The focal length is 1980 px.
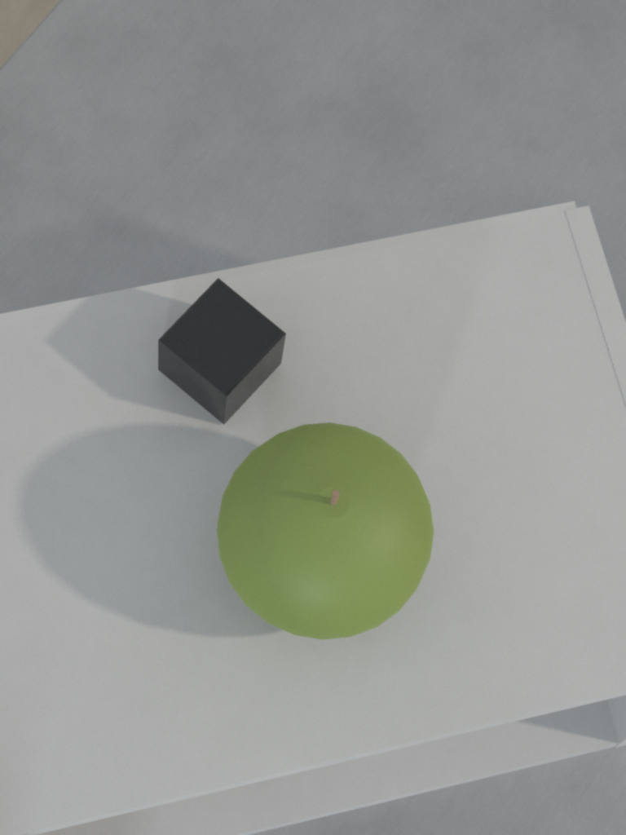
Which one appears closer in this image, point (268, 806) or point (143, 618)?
point (143, 618)

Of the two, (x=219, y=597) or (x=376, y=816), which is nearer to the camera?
(x=219, y=597)

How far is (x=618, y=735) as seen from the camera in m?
0.902

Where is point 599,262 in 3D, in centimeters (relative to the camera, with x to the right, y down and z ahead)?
(11.7, -6.4, 80.9)

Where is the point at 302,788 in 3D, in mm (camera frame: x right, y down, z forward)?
(-5, 166, 884)

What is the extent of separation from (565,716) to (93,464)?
271 mm

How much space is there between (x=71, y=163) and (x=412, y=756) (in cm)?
33.9

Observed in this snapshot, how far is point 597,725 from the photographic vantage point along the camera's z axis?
2.966ft

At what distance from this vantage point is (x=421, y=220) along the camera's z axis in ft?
3.258

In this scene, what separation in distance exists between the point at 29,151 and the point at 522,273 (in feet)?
0.990

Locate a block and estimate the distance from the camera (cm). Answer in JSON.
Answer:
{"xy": [221, 351], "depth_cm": 74.8}

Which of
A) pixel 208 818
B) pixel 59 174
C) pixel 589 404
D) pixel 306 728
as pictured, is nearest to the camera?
pixel 306 728

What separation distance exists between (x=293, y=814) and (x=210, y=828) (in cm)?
3.7

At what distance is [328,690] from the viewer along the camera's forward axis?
74.3 centimetres

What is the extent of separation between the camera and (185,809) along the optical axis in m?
0.877

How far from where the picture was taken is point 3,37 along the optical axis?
4.738 feet

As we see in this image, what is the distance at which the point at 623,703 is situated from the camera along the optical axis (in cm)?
88.2

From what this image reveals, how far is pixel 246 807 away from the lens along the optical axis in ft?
2.886
